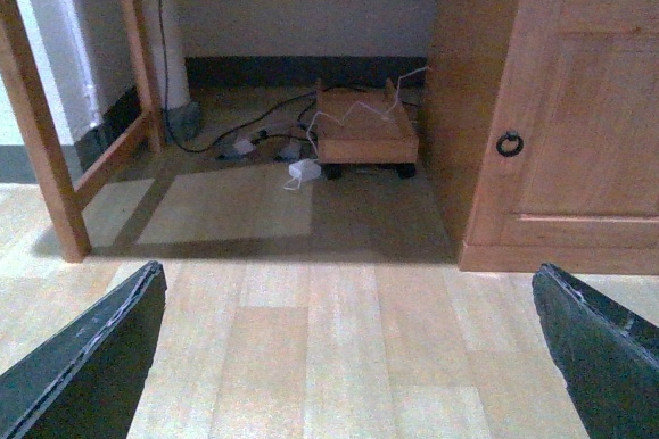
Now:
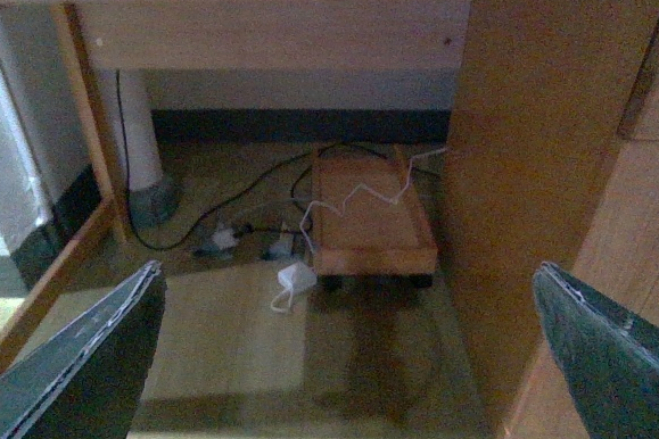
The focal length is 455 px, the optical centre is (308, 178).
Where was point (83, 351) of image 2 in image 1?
on the gripper
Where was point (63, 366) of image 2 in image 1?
on the gripper
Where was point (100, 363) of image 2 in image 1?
on the gripper
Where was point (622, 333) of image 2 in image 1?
on the gripper
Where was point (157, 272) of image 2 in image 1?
on the gripper
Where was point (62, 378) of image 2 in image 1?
on the gripper
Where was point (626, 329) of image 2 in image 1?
on the gripper
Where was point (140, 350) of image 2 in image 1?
on the gripper
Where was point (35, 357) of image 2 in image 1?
on the gripper
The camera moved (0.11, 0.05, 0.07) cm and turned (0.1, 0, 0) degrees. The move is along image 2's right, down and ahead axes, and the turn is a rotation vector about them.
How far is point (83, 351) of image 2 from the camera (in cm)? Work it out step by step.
In image 1: it moves with the camera, so can't triangulate
Depth ~ 7.2 cm
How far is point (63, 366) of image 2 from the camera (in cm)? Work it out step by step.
In image 1: it moves with the camera, so can't triangulate
Depth ~ 6.8 cm
